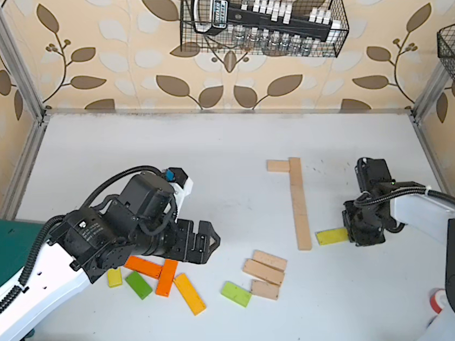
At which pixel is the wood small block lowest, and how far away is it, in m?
(260, 288), 0.878 m
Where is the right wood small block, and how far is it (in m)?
(274, 166), 1.092 m
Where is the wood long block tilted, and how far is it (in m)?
(296, 180), 1.063 m
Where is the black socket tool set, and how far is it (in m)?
(274, 26), 0.859 m
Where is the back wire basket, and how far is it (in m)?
(255, 9), 0.847 m
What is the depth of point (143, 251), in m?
0.58
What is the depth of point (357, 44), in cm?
107.2
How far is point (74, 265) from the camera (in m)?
0.47
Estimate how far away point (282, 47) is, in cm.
90.5
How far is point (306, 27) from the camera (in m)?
0.84
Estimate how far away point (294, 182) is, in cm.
105.5
